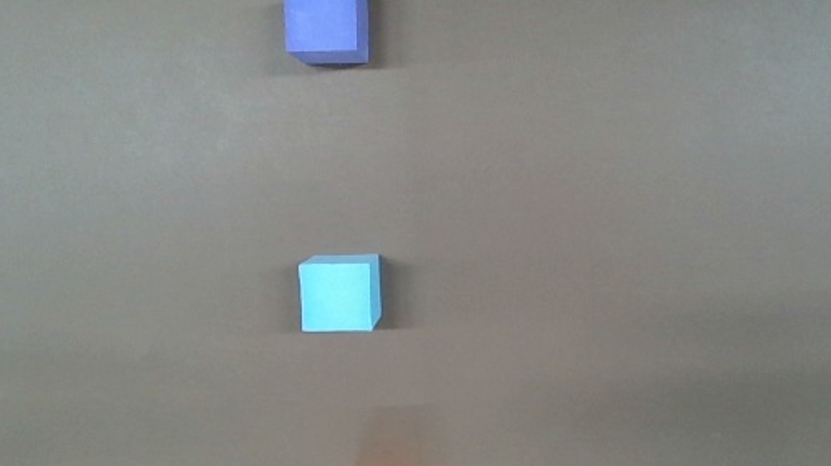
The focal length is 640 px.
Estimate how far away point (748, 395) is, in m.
0.591
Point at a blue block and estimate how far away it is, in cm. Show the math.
Position in the image: (327, 32)
Edges: (286, 21), (367, 18)
Span in pixels = √((367 - 286)² + (21 - 18)²) = 81 px
Actual span ≈ 6.7 cm
Distance from the camera = focal length × actual span / span in pixels = 640 × 6.7 / 81 = 52.9 cm
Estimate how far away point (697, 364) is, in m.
0.591
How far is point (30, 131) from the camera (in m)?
0.612
